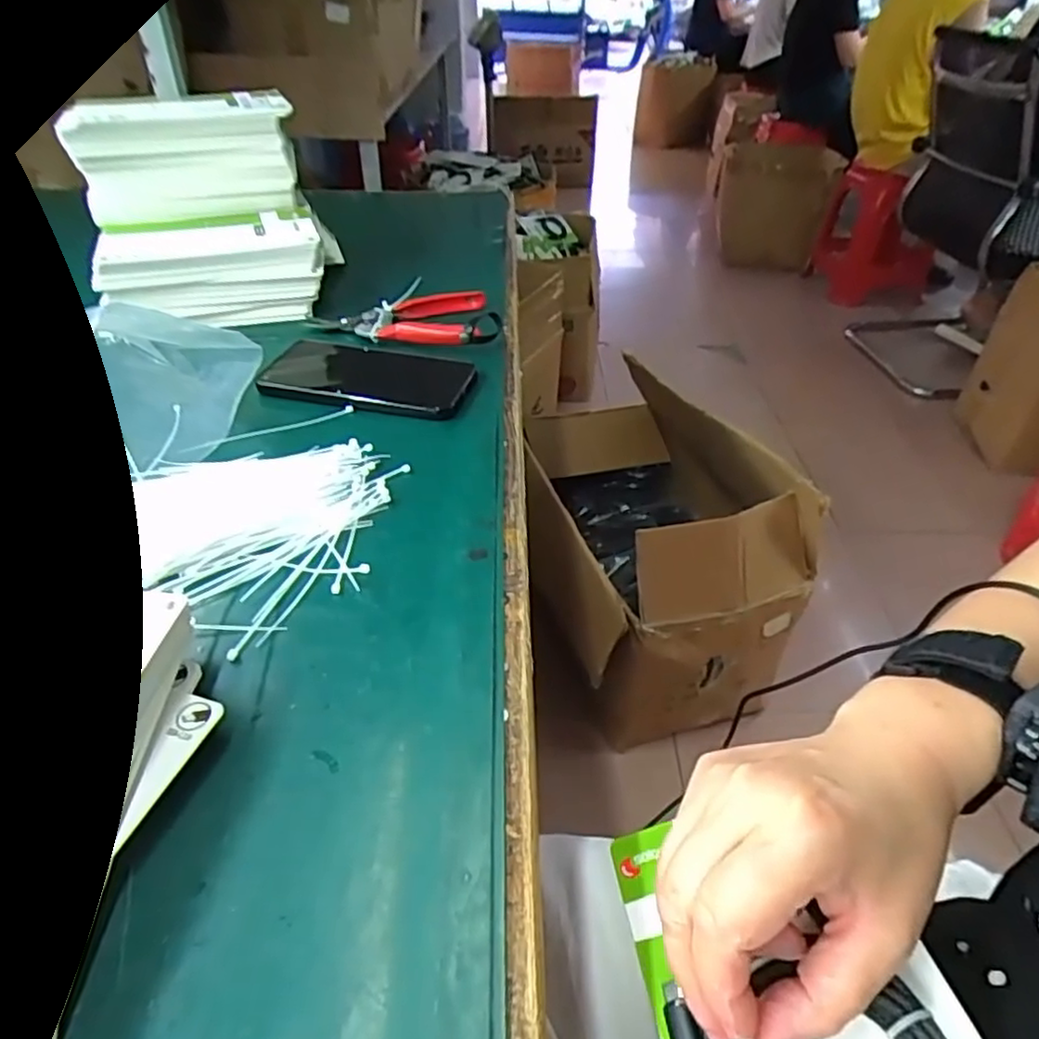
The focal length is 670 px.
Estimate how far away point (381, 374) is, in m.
0.51
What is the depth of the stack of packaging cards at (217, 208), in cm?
59.7
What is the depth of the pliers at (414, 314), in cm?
59.5
